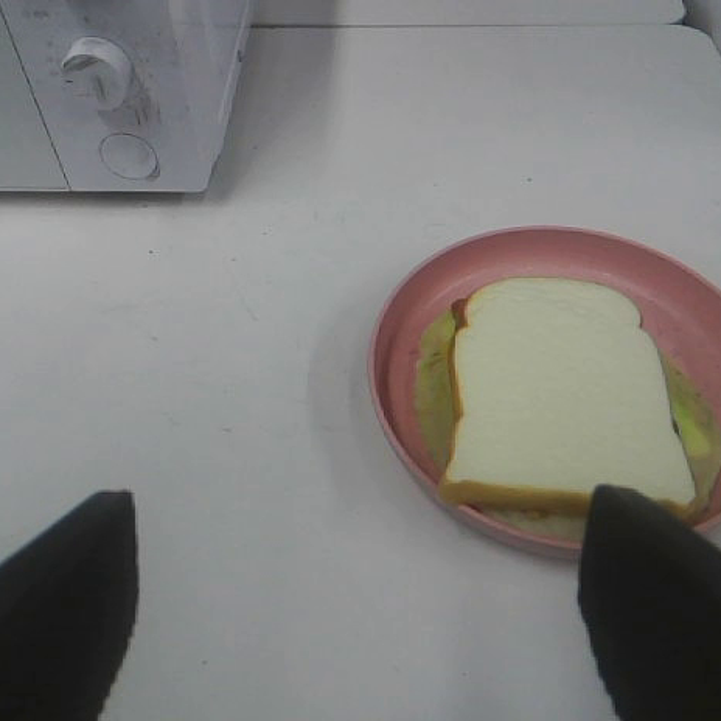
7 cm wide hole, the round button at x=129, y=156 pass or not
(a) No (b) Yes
b
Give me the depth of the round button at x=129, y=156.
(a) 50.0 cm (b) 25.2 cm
a
